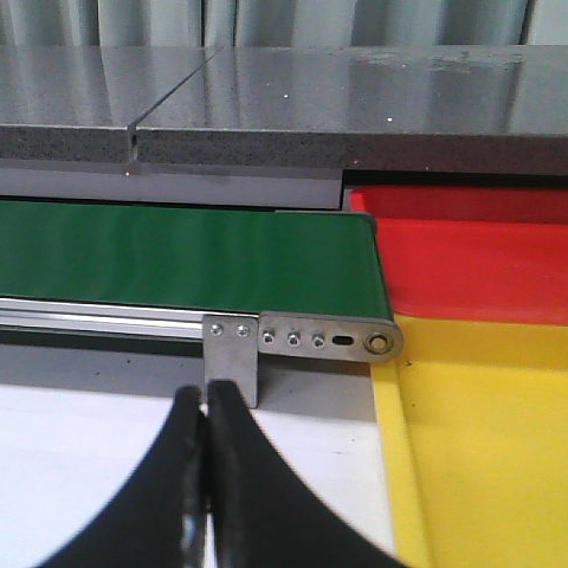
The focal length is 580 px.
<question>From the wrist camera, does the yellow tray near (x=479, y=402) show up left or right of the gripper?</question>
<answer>Right</answer>
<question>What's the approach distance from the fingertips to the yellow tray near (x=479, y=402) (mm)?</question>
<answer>Approx. 216 millimeters</answer>
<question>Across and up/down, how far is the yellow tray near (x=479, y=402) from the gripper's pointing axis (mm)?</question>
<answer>Right by 168 millimeters / down by 134 millimeters</answer>
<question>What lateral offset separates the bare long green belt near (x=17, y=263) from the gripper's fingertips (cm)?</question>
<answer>Left by 13.2 centimeters</answer>
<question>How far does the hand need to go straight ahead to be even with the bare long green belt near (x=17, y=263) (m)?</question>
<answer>Approx. 0.282 meters</answer>
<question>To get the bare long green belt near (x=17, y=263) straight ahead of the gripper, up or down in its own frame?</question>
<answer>Down</answer>
